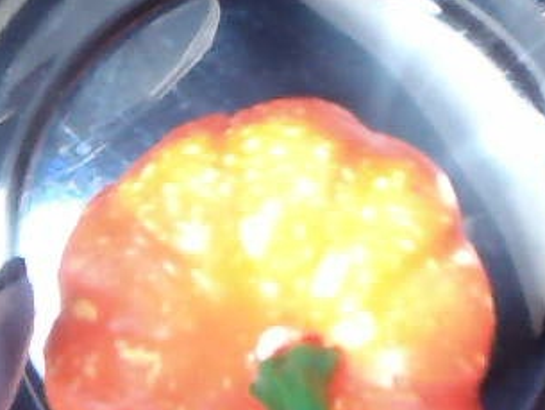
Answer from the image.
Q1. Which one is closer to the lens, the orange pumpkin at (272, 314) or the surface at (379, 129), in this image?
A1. the orange pumpkin at (272, 314)

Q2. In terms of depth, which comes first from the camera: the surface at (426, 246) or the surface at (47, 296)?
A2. the surface at (426, 246)

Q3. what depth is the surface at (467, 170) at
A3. 15.8 centimeters

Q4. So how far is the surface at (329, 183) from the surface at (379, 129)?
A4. 4.7 centimeters

